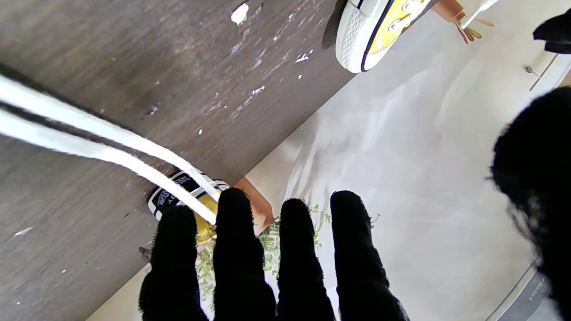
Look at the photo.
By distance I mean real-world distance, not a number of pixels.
From the spot at x=513, y=18 to the spot at x=432, y=205 it is 47.7 centimeters.
From where the picture was taken, the spot at x=212, y=48 is about 15.1 centimeters away.
Depth comparison of the spot at x=216, y=87 and the spot at x=32, y=150: the farther is the spot at x=216, y=87.
The distance between the lens and the spot at x=122, y=28 is 9.9 centimeters.
As the crow flies, the spot at x=108, y=23 to the spot at x=122, y=28 is 0.6 centimeters.
The depth of the spot at x=108, y=23 is 9.3 centimeters.
Judging by eye, the spot at x=432, y=205 is 57.4 centimeters from the camera.
Relative to the camera, the spot at x=513, y=18 sits at a depth of 62.9 centimeters.
